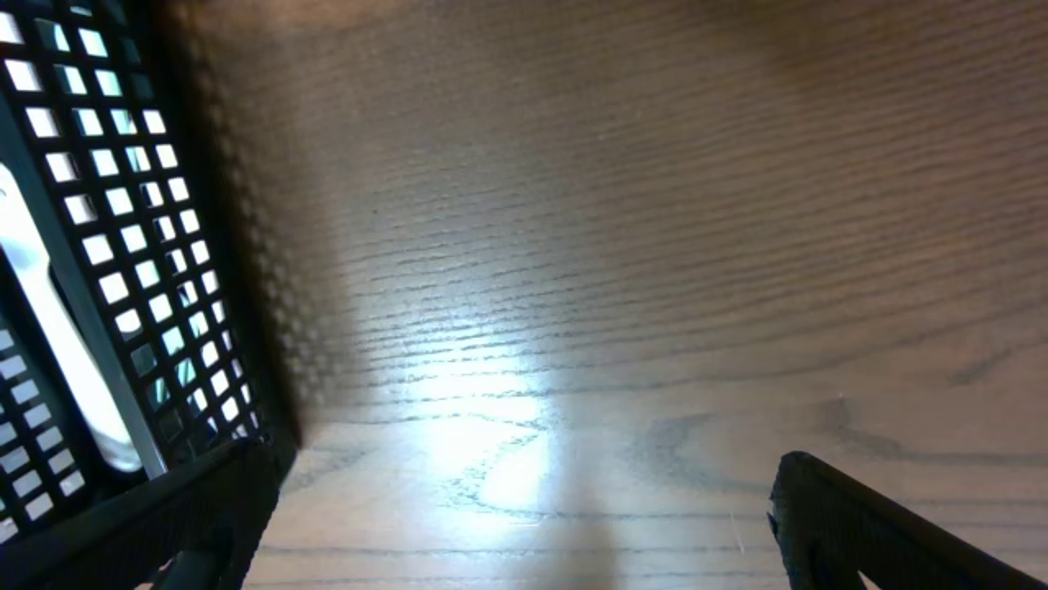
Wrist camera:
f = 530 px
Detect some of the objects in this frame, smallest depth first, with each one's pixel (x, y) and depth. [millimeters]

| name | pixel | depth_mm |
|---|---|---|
| black plastic basket | [99, 149] | 163 |
| white plastic utensil | [23, 246] | 227 |

